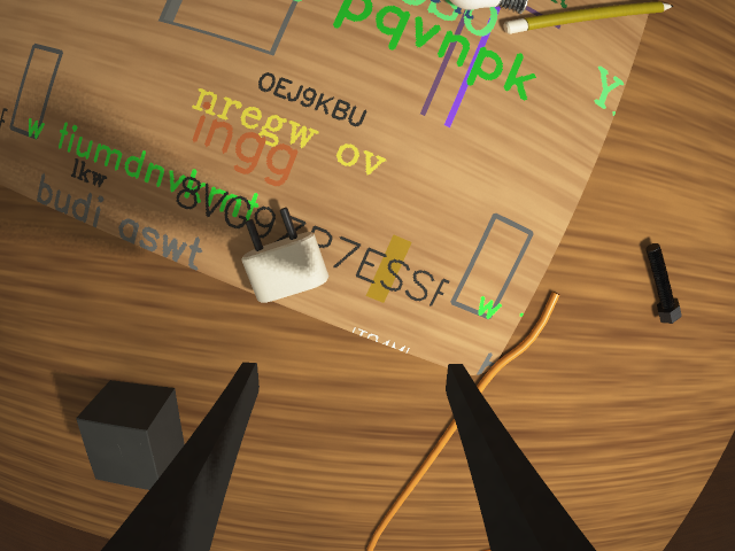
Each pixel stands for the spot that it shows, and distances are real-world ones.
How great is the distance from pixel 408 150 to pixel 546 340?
0.141 metres

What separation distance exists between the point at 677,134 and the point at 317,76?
8.68 inches

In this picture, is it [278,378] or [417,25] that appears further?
[278,378]

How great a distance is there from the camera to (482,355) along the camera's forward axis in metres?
0.259

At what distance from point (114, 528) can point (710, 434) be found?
0.531m

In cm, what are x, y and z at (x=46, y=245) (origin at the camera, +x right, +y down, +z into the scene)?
(-20.2, -1.9, 22.9)

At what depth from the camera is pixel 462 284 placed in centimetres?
24.6

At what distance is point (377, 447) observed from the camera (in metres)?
0.277

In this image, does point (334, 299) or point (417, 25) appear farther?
point (334, 299)

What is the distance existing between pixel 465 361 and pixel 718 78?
25.7 cm

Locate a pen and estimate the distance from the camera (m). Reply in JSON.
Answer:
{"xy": [583, 15], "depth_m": 0.197}

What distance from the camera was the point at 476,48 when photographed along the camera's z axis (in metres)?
0.209

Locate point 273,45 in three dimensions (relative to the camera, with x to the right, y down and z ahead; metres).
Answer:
(-0.047, -0.119, 0.205)

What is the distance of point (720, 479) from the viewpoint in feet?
5.280

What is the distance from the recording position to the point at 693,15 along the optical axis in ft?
0.657

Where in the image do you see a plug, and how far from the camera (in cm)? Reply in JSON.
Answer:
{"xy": [284, 263], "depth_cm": 21.7}

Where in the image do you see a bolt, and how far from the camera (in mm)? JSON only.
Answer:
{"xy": [663, 286], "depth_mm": 240}

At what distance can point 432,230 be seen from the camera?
0.236 m

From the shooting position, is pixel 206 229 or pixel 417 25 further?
pixel 206 229

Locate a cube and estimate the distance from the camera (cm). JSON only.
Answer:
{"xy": [131, 433], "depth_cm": 21.4}

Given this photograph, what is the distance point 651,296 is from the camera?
25.4cm
